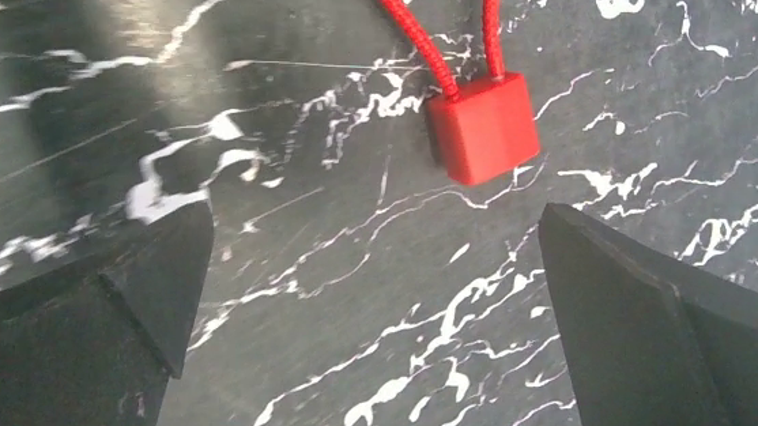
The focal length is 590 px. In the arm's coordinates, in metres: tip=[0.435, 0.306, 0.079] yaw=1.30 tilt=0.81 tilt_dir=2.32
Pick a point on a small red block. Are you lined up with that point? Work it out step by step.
Small red block: pixel (485, 123)
Where the gripper would land, going straight down: (300, 169)
Error right in the picture ≈ 0.060 m
Error up in the picture ≈ 0.013 m
Picture right, in the arm's axes = (cos(yaw), sin(yaw)) = (cos(1.30), sin(1.30)) = (0.267, 0.964)
Picture up, in the arm's axes = (-sin(yaw), cos(yaw)) = (-0.964, 0.267)
Move = error right * picture right + error up * picture up = 0.060 * (0.267, 0.964) + 0.013 * (-0.964, 0.267) = (0.003, 0.061) m
Goal = tip + move = (0.435, 0.306) + (0.003, 0.061) = (0.438, 0.367) m
Distance to move = sqrt(0.003^2 + 0.061^2) = 0.061 m
Lined up (within 0.02 m)? 0.061 >= 0.02, so no
